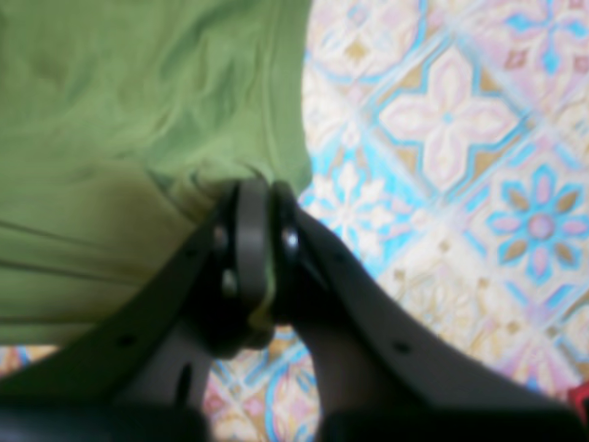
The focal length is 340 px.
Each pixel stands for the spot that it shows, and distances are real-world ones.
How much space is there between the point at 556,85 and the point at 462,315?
0.16 meters

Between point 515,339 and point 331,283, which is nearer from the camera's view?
point 331,283

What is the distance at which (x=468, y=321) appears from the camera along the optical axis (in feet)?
0.74

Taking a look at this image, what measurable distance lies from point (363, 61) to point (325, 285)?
0.630 feet

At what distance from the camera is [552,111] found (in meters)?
0.23

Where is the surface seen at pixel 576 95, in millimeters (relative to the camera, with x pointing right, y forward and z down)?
(180, 233, -81)

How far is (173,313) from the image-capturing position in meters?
0.06

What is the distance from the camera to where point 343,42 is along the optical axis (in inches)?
8.77

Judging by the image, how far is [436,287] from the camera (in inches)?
8.88

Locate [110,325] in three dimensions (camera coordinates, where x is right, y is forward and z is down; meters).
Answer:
(-0.034, 0.059, 0.020)

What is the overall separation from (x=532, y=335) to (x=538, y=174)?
0.10m

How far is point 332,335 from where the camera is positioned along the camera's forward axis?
0.249 feet

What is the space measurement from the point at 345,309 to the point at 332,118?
0.579 ft

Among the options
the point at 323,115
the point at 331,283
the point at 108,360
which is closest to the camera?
the point at 108,360

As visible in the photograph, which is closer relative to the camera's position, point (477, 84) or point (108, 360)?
point (108, 360)

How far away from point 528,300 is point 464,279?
4.3 cm

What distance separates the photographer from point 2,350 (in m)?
0.19

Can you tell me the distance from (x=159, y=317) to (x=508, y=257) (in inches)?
9.15

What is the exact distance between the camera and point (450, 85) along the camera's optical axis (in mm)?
227

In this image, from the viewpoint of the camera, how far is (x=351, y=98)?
22.3cm

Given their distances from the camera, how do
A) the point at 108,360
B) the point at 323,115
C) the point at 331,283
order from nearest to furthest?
1. the point at 108,360
2. the point at 331,283
3. the point at 323,115

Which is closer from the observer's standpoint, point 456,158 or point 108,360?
point 108,360

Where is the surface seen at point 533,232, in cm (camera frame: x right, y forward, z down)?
(15.1, 23.0, 0.8)
